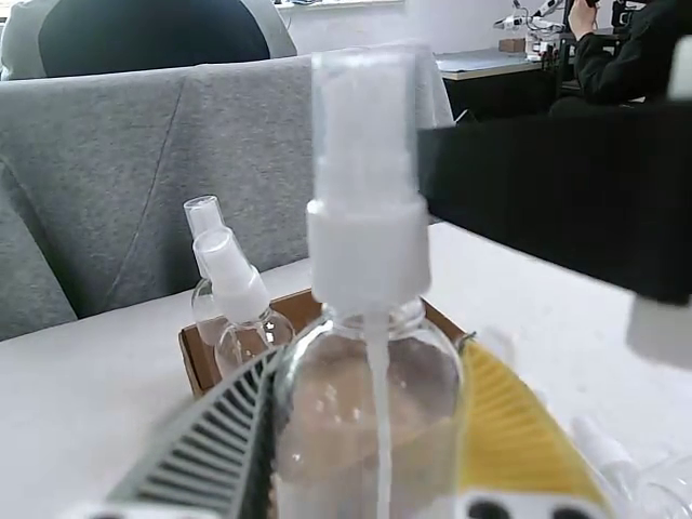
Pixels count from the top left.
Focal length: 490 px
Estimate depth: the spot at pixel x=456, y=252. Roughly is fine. ~48 centimeters
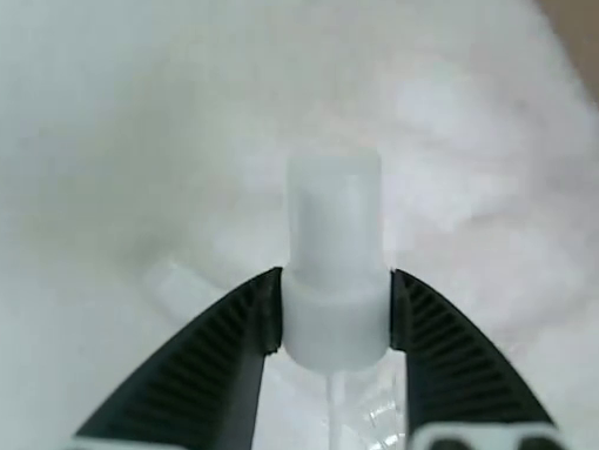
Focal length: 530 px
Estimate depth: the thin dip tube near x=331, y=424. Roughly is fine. ~18 centimeters
